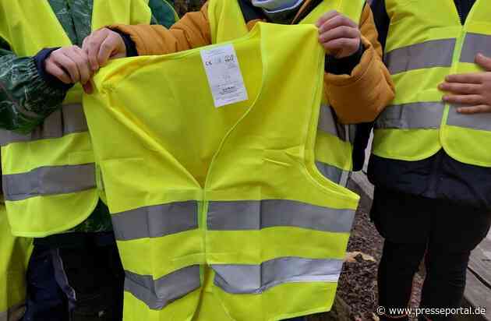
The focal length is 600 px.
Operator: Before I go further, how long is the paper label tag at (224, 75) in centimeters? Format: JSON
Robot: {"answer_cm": 9}
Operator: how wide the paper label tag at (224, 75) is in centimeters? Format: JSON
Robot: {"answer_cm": 5}
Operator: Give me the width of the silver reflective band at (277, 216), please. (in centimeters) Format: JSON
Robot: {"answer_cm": 4}
